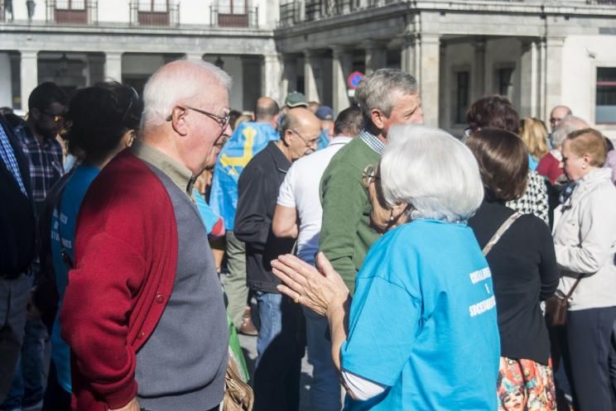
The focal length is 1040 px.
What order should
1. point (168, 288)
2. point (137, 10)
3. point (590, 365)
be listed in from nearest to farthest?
point (168, 288), point (590, 365), point (137, 10)

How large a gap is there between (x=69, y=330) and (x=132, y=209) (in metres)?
0.37

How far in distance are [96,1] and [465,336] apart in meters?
42.9

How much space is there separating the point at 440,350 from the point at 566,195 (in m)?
3.11

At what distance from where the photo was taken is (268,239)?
628 centimetres

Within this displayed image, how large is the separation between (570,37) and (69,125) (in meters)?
31.3

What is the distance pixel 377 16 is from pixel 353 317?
3150cm

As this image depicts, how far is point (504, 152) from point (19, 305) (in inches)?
87.3

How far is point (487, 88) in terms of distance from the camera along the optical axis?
118 ft

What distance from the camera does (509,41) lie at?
34697 mm

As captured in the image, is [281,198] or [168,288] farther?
[281,198]

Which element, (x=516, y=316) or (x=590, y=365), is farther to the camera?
(x=590, y=365)

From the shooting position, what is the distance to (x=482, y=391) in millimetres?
3021

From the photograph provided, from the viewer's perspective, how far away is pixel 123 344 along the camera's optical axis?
9.10 ft

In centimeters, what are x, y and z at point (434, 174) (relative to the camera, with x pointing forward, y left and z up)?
(303, -37, 9)

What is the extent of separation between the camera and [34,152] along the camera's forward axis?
6.94 meters

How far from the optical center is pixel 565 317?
18.3 feet

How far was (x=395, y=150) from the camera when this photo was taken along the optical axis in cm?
311

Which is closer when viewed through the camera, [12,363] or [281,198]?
[12,363]

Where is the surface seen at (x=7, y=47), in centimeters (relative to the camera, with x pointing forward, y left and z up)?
(4215, 1208, 636)

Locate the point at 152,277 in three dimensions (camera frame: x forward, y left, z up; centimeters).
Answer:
(287, 43, -20)

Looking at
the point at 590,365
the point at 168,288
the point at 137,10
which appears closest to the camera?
the point at 168,288

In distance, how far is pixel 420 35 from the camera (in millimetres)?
31255
